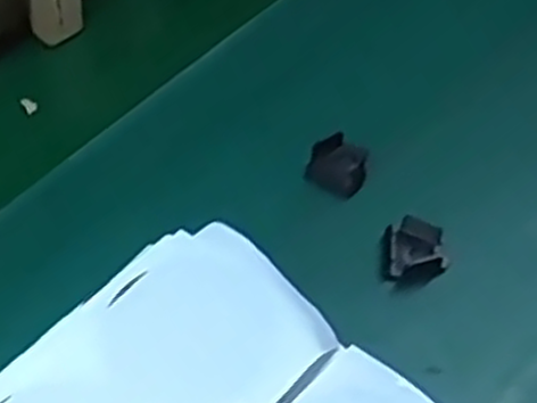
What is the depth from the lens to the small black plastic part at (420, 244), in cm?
51.1
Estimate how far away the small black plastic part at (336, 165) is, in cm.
55.0
